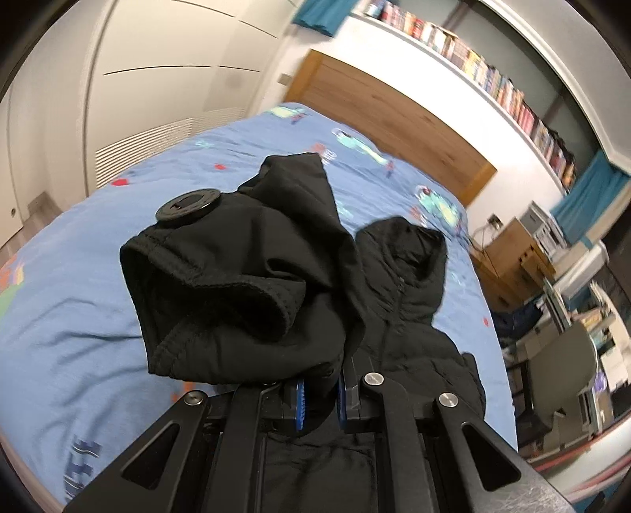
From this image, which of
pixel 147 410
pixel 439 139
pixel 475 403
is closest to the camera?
pixel 147 410

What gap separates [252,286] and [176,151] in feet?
2.51

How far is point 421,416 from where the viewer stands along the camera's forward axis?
6.4cm

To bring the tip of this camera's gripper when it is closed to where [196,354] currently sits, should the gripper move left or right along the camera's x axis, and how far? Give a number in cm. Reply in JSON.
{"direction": "left", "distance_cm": 4.3}

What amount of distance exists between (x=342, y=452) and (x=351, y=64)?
1875 millimetres

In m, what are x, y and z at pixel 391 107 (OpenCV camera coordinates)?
(0.476, -1.066, 1.307)

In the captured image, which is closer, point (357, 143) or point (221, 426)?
point (221, 426)

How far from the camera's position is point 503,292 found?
60.92 inches

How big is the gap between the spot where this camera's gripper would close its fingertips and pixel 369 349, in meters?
0.31

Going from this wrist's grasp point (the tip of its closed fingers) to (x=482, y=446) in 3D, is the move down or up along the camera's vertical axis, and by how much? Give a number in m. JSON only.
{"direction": "down", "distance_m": 0.017}

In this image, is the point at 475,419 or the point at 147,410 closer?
the point at 475,419

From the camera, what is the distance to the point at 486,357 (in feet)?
2.08

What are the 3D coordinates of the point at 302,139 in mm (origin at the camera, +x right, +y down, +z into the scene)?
(-81, -591, 998)

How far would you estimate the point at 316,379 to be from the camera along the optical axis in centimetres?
8.1

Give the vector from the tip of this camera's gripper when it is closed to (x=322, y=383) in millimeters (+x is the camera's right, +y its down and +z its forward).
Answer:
(1, 8, -48)

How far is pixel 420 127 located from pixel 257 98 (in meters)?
1.21

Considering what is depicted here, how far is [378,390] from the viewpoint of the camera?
7.3 cm

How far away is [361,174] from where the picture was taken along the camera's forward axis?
3.436 ft

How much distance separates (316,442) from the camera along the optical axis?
0.26 metres

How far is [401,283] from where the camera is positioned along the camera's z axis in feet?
1.75

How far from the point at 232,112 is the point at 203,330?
177.5cm

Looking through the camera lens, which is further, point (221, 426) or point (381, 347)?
point (381, 347)

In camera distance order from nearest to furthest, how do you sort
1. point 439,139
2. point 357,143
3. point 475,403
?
1. point 475,403
2. point 357,143
3. point 439,139

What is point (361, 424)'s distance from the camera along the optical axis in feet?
0.22

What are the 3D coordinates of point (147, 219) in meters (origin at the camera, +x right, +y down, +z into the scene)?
(-0.310, -0.088, 0.350)

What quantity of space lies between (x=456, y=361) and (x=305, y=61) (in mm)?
1817

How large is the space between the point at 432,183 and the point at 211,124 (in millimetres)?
1432
